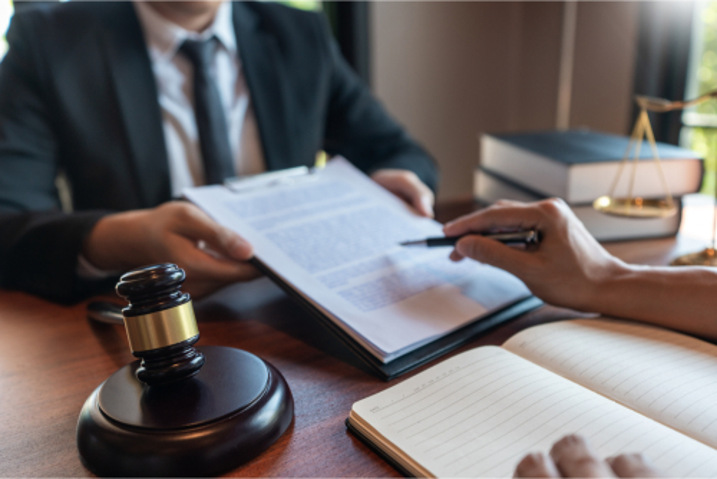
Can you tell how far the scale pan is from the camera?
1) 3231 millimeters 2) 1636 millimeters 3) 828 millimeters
3) 828 millimeters
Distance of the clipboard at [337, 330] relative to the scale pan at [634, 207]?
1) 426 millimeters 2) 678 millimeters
1) 426 millimeters
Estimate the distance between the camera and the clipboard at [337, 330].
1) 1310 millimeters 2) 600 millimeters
2) 600 millimeters
